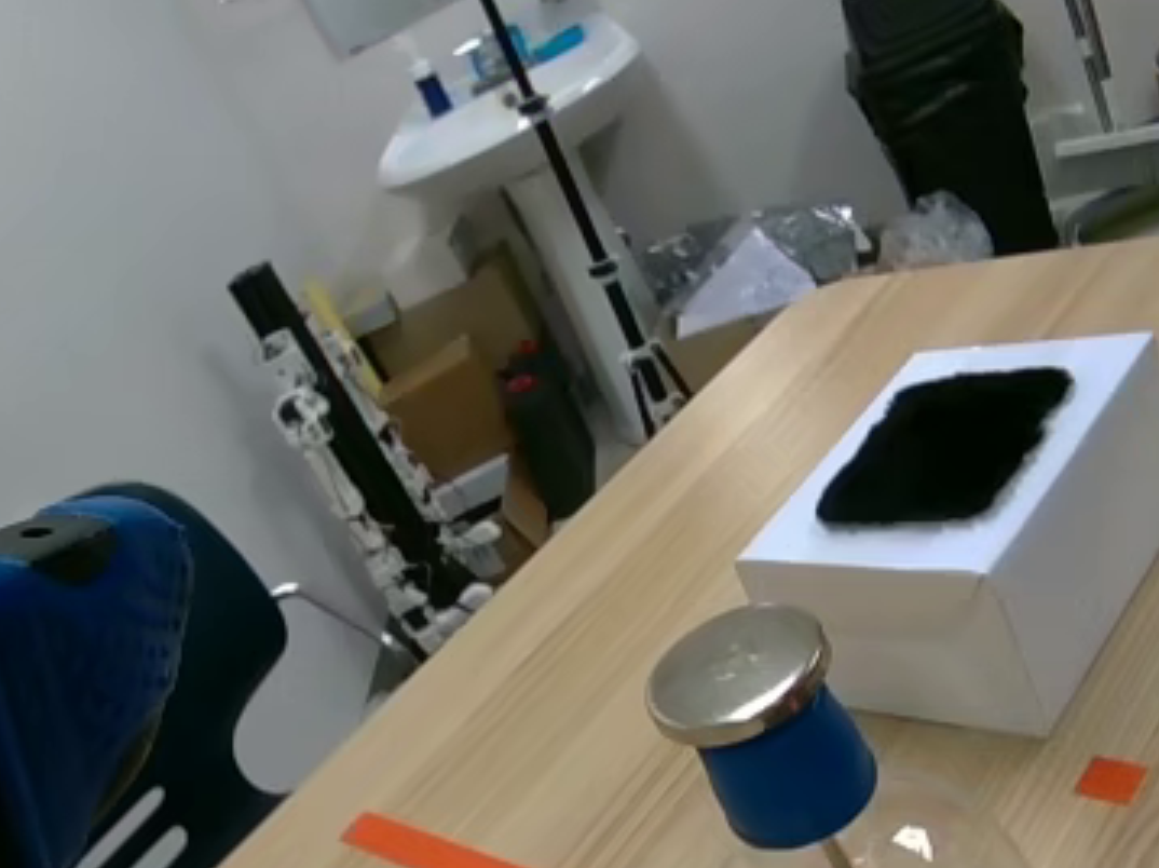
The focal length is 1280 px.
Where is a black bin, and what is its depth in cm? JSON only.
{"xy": [933, 63], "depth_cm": 225.3}
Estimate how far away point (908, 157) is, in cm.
236.0
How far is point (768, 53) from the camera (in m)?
2.469
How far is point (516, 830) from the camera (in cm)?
55.3
